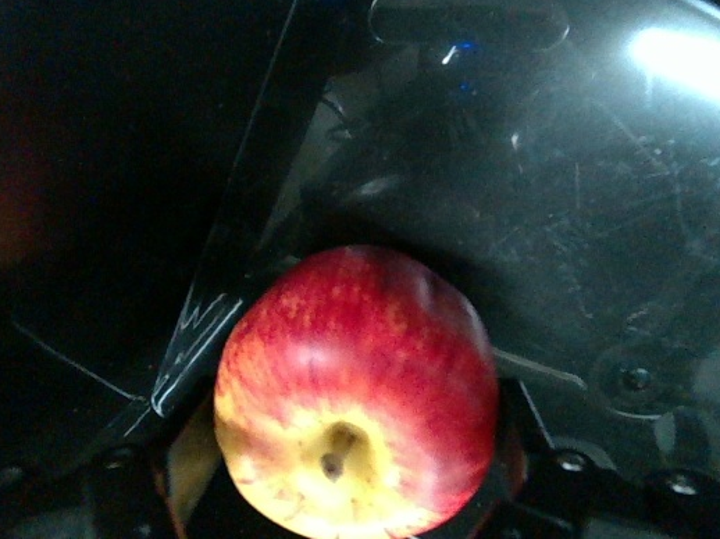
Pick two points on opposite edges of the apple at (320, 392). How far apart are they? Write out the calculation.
Physical size: about 6.9 cm
Edges: (214, 392), (498, 392)
Size in pixels = 498 - 214 = 284 px
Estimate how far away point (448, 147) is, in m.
0.157
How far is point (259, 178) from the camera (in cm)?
17.0
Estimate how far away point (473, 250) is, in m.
0.167
